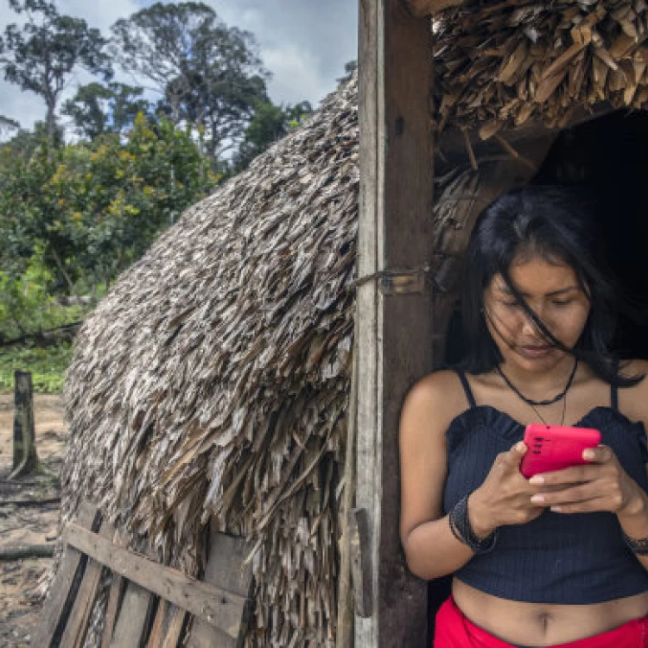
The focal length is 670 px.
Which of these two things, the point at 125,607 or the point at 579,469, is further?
the point at 125,607

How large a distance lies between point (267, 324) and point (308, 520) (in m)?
0.67

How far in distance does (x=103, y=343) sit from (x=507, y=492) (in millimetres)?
3690

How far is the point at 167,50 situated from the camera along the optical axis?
1374 inches

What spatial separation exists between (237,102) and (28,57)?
37.7 feet

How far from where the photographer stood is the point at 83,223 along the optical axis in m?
11.6

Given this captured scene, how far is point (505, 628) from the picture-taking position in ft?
4.84

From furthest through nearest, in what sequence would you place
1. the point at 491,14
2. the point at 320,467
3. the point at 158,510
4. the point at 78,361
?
the point at 78,361 → the point at 158,510 → the point at 320,467 → the point at 491,14

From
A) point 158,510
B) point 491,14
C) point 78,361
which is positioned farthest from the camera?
point 78,361

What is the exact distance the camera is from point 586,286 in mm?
1542

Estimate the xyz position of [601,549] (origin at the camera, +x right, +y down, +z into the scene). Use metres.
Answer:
(0.61, 0.49, 1.46)

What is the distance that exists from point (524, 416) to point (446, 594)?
707mm

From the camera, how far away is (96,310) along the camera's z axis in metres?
5.98

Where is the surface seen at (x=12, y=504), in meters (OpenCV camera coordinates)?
(-3.01, 1.74, 6.48)

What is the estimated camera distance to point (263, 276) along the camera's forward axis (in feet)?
8.25

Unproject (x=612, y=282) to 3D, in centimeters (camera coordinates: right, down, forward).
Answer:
(67, -10, 156)

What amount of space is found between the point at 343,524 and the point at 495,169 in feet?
3.51

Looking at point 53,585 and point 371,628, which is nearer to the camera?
point 371,628

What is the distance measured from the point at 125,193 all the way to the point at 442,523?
10723 mm

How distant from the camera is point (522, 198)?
1589 mm

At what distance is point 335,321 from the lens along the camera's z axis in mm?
2090

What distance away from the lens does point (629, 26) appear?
4.25 feet

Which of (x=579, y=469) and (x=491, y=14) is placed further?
(x=491, y=14)
